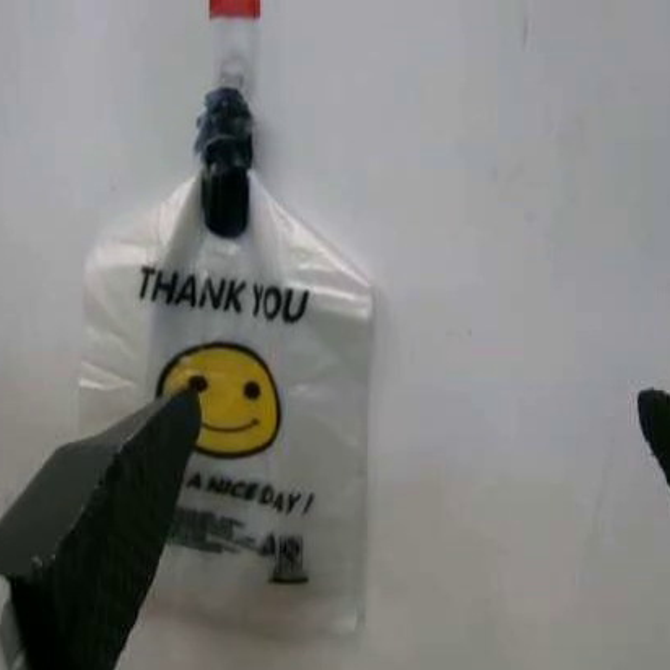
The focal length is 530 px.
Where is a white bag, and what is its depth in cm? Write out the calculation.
Location: (257, 317)
Edges: (79, 395), (367, 405)
Size in the image = √((367 - 79)² + (405 - 395)²) = 288 px
Real size ≈ 29.8 cm
Depth = focal length × real size / size in the image = 530 × 29.8 / 288 = 54.8 cm
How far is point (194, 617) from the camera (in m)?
0.594
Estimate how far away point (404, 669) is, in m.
0.578
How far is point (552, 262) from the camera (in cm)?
49.3
